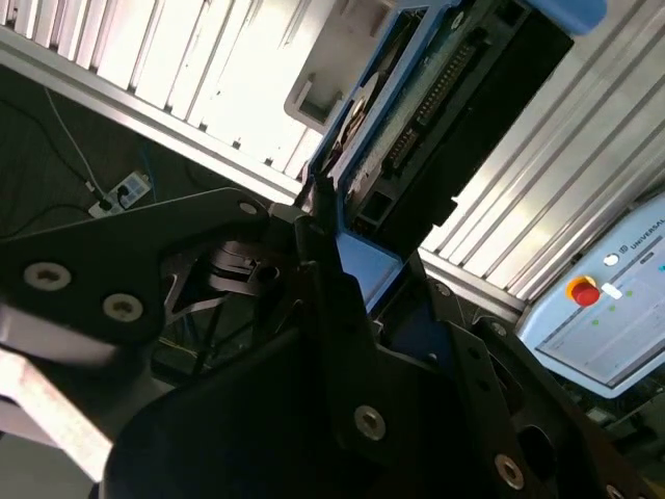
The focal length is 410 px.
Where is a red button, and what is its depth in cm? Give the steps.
Position in the image: (585, 293)
Edge pixels: (576, 285), (594, 303)
Size in pixels = √((594 − 576)² + (303 − 285)²) = 25 px
Actual size ≈ 3.0 cm
Distance = focal length × actual size ÷ size in pixels = 410 × 3.0 ÷ 25 = 49.2 cm
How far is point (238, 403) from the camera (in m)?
0.065
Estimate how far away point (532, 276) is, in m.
0.547
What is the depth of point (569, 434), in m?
0.092
